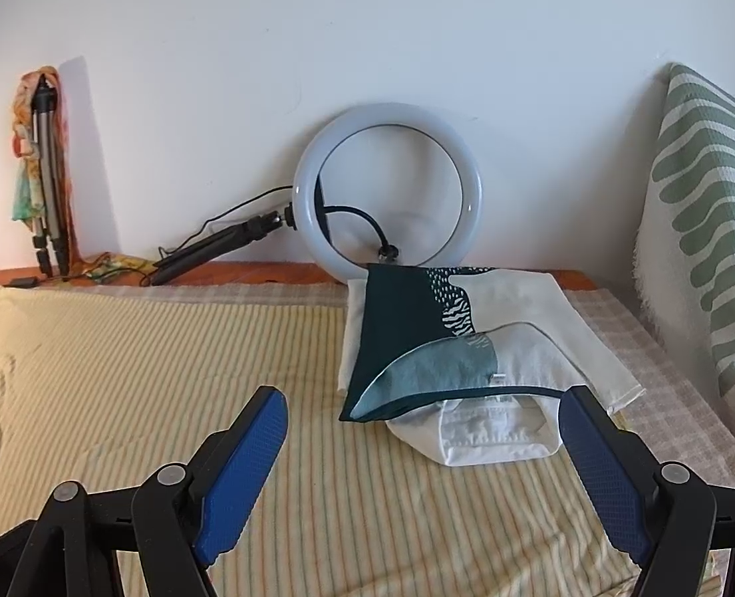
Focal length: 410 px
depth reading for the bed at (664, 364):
409 millimeters
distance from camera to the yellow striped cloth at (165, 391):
356 millimeters
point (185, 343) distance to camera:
401 millimeters
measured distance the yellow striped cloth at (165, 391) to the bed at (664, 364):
567 millimeters
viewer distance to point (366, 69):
460 millimeters
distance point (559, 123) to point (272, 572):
624 millimeters
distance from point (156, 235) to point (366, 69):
375 millimeters
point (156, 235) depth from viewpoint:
544 millimeters
